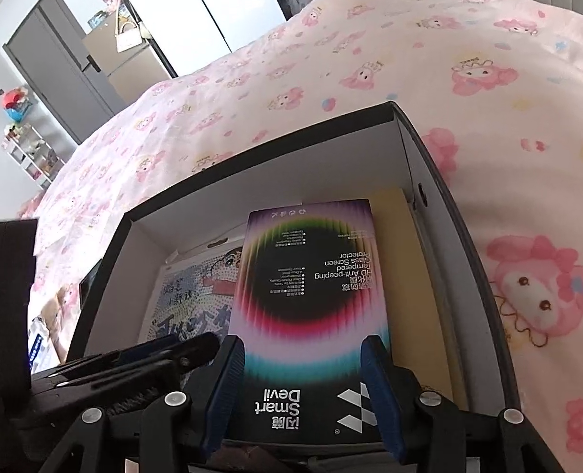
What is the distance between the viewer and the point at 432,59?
319 millimetres

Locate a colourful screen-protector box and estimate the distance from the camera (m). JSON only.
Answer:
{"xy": [311, 293], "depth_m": 0.182}

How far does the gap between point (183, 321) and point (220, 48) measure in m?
1.85

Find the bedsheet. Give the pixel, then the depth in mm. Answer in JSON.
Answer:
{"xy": [545, 226], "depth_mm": 142}

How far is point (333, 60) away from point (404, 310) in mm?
529

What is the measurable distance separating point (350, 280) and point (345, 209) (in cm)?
6.6

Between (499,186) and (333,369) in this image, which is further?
(499,186)

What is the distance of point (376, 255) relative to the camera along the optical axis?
0.19 m

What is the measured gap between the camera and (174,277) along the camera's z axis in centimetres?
29.8

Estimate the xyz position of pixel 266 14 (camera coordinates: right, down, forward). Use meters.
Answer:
(-0.161, -1.331, 1.381)

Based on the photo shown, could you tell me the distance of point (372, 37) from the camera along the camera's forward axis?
0.45 metres

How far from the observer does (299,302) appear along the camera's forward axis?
0.591ft

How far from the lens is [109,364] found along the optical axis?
0.16 meters

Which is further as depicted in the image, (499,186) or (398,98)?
(398,98)

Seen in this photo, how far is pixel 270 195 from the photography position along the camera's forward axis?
0.27 metres

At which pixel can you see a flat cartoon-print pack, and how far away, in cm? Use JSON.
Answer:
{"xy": [191, 302], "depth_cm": 25.6}

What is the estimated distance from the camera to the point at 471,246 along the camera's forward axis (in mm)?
105

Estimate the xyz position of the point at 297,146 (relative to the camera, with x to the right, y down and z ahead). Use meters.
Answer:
(0.005, -0.074, 0.234)

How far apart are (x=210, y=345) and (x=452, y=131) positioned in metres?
0.27

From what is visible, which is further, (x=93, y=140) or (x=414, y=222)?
(x=93, y=140)
